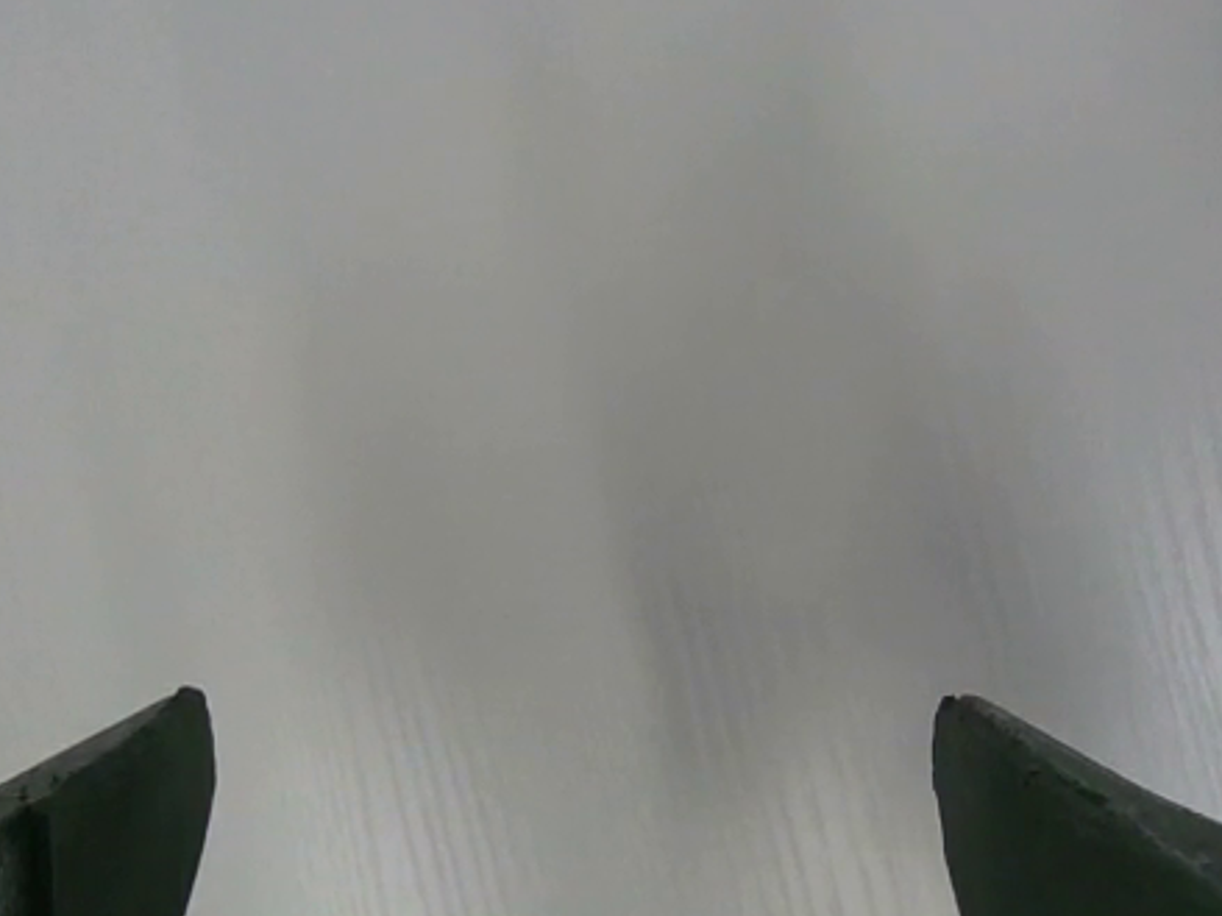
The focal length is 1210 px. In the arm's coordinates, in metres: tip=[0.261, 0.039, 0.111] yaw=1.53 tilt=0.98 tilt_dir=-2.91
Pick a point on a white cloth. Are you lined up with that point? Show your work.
White cloth: pixel (588, 329)
Going straight down, the gripper lands at: (757, 684)
Offset right in the image ≈ -0.035 m
Offset up in the image ≈ 0.073 m
Image right, in the arm's axes = (cos(yaw), sin(yaw)) = (cos(1.53), sin(1.53)) = (0.041, 0.999)
Image up, in the arm's axes = (-sin(yaw), cos(yaw)) = (-0.999, 0.041)
Move = offset right × image right + offset up × image up = -0.035 × (0.041, 0.999) + 0.073 × (-0.999, 0.041) = (-0.074, -0.032) m
New position = tip + move = (0.261, 0.039) + (-0.074, -0.032) = (0.187, 0.007) m
Distance to move = √((-0.074)² + (-0.032)²) = 0.081 m
Lined up (within 0.02 m)? 0.081 ≥ 0.02, so no
